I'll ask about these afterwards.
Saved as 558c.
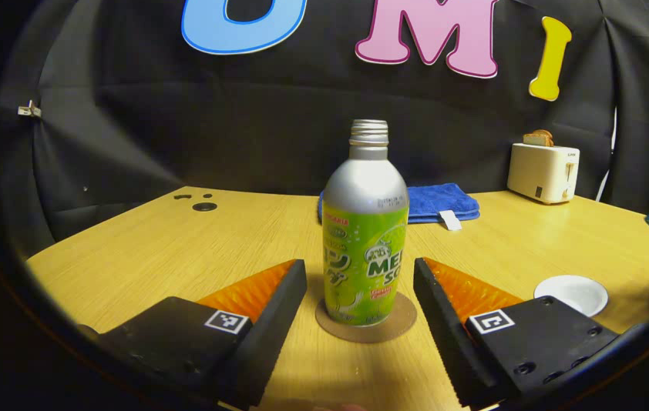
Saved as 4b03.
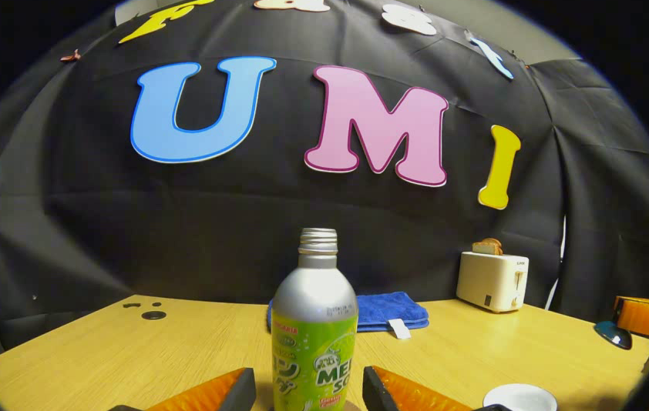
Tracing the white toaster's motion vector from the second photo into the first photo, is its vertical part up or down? Up.
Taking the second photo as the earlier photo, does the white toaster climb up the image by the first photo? Yes.
